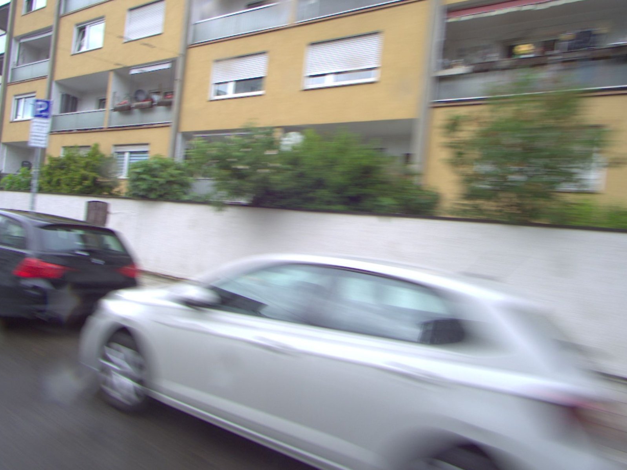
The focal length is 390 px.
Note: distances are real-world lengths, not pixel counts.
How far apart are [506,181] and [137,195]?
901cm

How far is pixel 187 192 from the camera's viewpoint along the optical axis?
1031 centimetres

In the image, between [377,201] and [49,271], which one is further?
[377,201]

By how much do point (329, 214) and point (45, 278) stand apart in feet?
15.9

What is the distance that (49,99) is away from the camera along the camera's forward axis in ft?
28.6

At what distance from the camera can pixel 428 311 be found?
3.28 metres

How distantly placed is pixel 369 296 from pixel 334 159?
492cm

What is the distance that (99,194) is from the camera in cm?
1119

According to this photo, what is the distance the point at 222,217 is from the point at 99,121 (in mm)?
11806

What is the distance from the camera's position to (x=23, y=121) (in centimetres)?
1999

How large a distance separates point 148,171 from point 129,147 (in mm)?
6971

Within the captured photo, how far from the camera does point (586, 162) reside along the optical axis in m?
5.24

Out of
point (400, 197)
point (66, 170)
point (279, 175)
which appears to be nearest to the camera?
point (279, 175)

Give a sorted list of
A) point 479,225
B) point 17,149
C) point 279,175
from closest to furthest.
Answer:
point 479,225 < point 279,175 < point 17,149

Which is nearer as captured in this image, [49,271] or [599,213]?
[49,271]

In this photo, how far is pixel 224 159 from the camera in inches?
292

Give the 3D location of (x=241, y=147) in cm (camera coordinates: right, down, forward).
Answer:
(-143, -166, 767)

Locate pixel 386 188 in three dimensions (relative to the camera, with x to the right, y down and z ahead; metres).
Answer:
(1.44, -0.87, 7.63)

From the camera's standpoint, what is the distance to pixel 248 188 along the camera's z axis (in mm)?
7346

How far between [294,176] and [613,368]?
6.15 meters

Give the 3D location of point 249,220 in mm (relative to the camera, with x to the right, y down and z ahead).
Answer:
(-1424, -314, 8616)

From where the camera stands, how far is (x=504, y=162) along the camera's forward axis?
223 inches

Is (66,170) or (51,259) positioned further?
(66,170)
